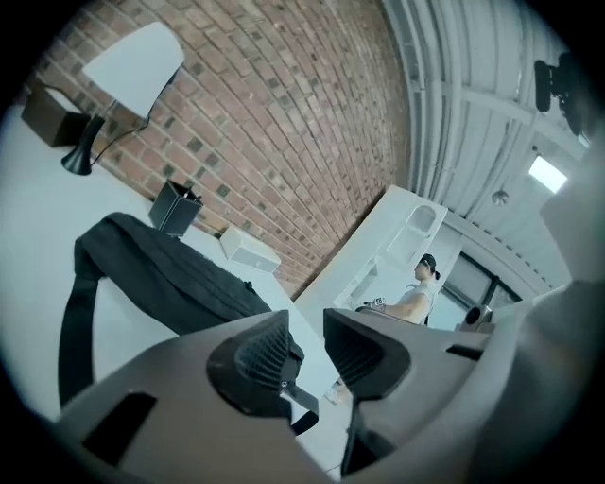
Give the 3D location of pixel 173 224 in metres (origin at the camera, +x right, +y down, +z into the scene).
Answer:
(-0.339, -0.043, 0.296)

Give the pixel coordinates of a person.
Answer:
(421, 288)

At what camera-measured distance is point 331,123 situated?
58.8 centimetres

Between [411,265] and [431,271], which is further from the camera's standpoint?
[431,271]

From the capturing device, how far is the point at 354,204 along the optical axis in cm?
108.8

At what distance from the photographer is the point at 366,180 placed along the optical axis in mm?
1022

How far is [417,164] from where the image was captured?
1360 millimetres

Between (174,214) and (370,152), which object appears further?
(370,152)

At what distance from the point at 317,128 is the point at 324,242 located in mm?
776

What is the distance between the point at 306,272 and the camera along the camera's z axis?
1.20 metres

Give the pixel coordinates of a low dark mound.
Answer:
(162,275)

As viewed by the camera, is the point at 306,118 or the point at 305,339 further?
the point at 306,118

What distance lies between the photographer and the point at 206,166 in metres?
0.41

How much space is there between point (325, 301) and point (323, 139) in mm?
1091

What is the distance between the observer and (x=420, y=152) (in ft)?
3.90

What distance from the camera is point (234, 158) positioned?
45.1 cm

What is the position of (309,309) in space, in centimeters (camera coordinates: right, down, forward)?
(4.9, 56.9, 111.0)

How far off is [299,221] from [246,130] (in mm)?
529

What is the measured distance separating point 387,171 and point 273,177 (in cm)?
113.9
